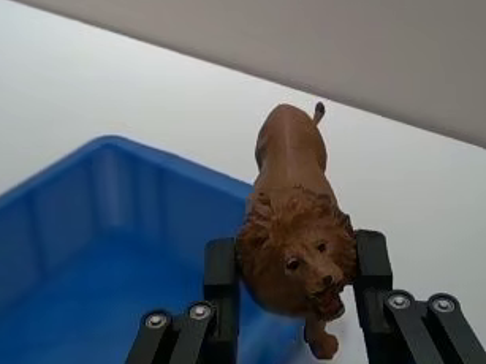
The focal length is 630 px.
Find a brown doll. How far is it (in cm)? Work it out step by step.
Location: (296, 239)
Opposite edges: (238, 236), (352, 228)
Apparent size = √((352 − 238)² + (236 − 228)²) = 114 px
Physical size ≈ 2.9 cm
Distance from the camera = focal length × physical size / apparent size = 630 × 2.9 / 114 = 16.0 cm
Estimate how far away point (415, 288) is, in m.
0.396
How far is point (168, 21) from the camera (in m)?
0.697
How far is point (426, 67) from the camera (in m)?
0.558
